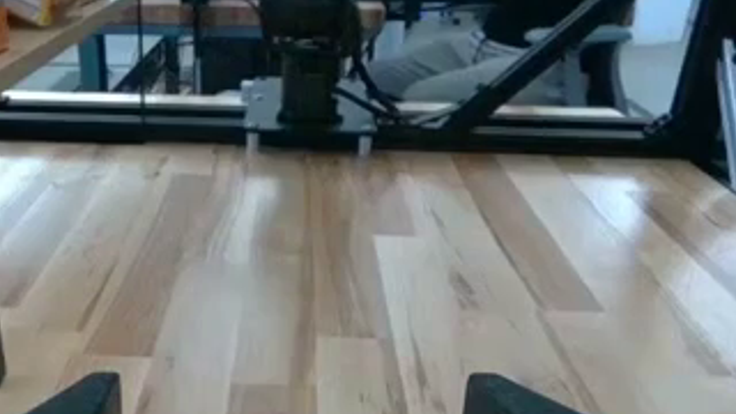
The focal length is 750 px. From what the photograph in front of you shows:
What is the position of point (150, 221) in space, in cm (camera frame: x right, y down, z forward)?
(-16.5, 1.1, 54.9)

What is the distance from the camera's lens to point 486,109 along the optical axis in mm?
756

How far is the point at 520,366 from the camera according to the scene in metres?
0.414

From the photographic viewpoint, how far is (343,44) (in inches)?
28.13

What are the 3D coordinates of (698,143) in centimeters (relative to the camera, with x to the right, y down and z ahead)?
(30.5, -5.6, 77.5)

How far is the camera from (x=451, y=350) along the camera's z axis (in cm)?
42.2

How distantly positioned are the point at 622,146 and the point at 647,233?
0.658ft

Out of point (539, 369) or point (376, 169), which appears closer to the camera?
point (539, 369)

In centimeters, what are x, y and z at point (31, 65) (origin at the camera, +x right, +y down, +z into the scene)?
(-18.3, -7.8, 39.0)

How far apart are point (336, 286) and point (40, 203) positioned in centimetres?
26.2

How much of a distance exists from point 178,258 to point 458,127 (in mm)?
354

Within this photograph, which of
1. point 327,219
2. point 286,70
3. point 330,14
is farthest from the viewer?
point 286,70

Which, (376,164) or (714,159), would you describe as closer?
(376,164)

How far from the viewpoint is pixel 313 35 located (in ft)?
2.293

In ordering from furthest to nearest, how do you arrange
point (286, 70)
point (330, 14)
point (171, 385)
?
point (286, 70), point (330, 14), point (171, 385)

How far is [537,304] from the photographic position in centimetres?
48.4

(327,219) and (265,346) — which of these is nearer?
(265,346)

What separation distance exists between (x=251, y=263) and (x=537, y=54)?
0.374 metres

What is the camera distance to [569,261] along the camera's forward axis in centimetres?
54.7

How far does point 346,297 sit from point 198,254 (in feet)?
0.368

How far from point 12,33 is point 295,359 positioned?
10.23 inches

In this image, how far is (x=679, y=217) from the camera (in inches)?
25.10

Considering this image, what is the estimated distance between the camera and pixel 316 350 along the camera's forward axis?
1.338 ft
